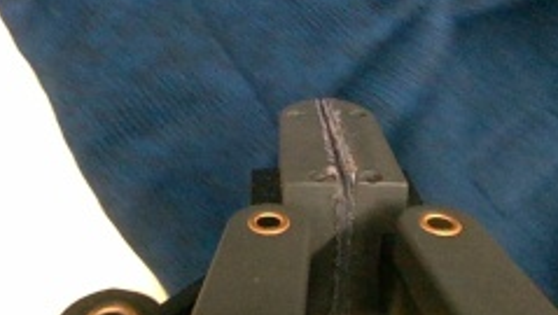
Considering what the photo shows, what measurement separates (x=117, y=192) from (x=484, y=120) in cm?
12.1

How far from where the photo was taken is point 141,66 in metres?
0.160

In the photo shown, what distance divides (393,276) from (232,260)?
0.086 ft

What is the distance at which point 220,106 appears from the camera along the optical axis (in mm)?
159

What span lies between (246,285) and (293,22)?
123 millimetres

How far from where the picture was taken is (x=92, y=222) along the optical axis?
156 millimetres

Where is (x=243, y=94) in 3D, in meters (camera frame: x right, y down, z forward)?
(-0.011, -0.020, 0.161)

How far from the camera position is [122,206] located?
153 millimetres

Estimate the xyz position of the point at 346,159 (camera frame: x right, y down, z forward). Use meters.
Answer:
(0.011, 0.000, 0.085)

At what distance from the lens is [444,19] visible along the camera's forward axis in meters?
0.172

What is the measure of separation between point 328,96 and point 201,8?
5.2cm

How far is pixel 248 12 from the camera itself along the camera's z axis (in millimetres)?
169

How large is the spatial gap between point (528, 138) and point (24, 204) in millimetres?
163

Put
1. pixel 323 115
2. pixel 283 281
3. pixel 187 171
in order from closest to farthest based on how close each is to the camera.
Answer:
pixel 283 281 < pixel 323 115 < pixel 187 171

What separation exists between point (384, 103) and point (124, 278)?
96 millimetres

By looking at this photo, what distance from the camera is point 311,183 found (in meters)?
0.079

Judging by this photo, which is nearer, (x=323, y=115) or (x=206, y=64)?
(x=323, y=115)

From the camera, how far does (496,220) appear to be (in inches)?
6.45

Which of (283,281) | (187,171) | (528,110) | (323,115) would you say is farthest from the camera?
(528,110)

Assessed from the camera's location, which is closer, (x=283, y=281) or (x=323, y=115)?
(x=283, y=281)

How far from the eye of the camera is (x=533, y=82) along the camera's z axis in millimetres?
175

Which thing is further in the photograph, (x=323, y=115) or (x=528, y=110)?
(x=528, y=110)

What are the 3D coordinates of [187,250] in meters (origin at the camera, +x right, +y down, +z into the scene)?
(-0.026, 0.026, 0.147)
